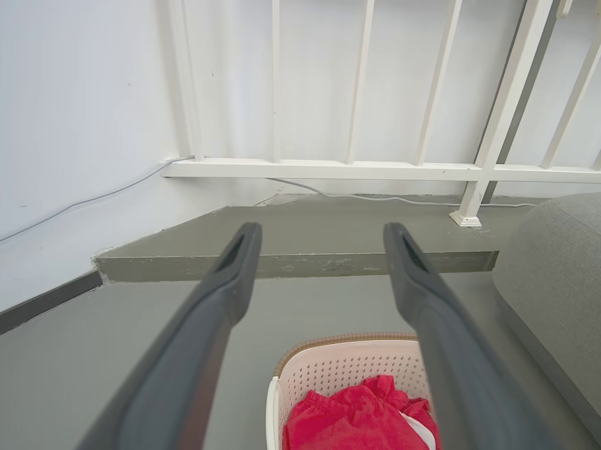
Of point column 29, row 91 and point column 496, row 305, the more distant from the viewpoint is point column 496, row 305.
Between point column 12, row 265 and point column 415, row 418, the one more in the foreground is point column 415, row 418.
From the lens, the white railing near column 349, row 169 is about 30 inches away.
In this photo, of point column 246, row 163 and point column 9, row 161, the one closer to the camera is point column 9, row 161.
